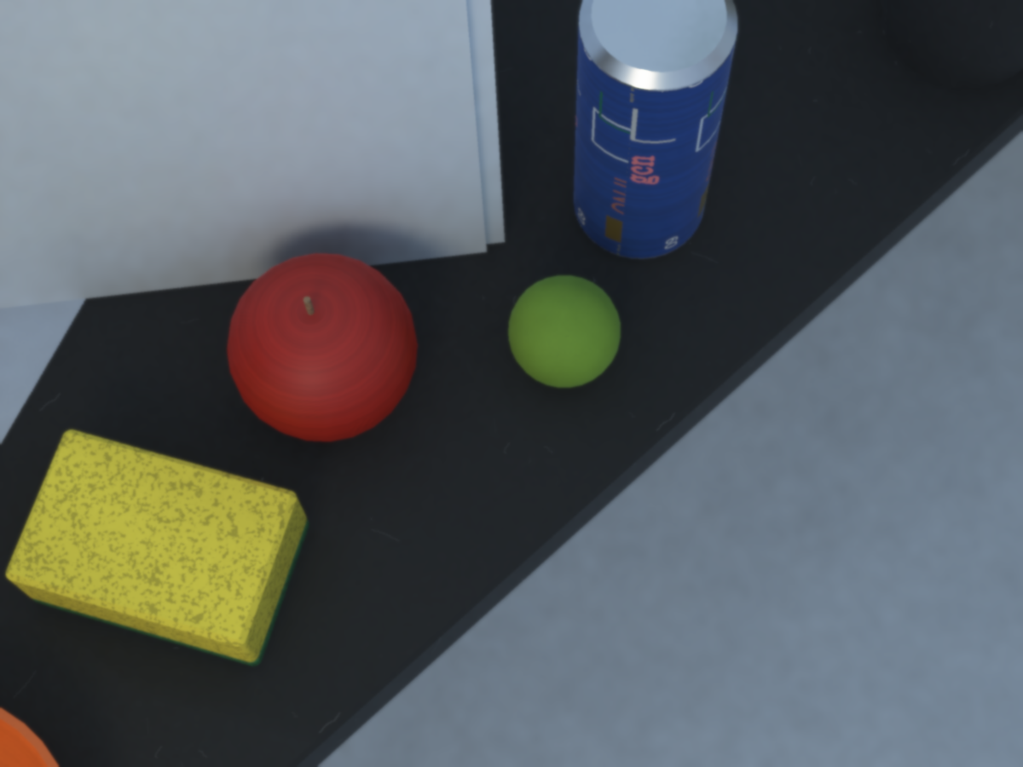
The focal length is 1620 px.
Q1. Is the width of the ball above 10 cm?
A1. No.

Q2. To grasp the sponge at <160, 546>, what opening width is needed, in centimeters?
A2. Roughly 6.3 cm.

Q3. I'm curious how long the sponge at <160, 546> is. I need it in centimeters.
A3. It measures roughly 9.5 cm.

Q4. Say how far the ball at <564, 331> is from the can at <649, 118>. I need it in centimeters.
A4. It comes to 9.0 cm.

